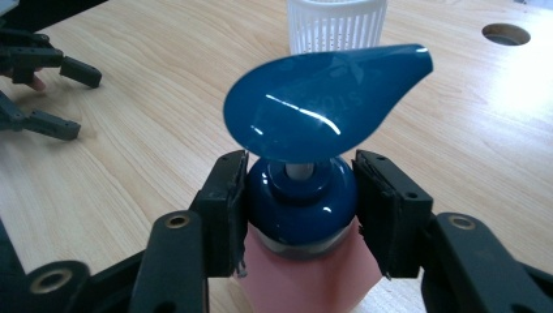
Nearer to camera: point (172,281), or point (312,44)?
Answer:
point (172,281)
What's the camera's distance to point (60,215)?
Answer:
about 241mm
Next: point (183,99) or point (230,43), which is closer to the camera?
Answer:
point (183,99)
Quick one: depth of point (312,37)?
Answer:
about 264mm
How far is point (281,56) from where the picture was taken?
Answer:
about 350mm
